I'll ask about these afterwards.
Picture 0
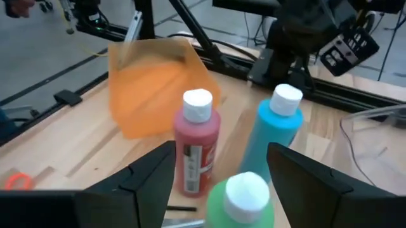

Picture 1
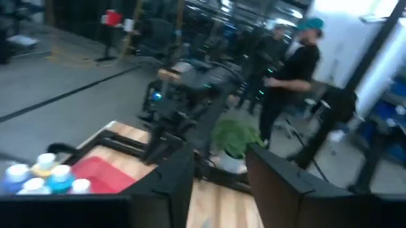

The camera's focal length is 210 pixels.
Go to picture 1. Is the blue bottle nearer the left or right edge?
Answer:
Left
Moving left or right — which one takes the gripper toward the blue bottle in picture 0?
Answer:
Right
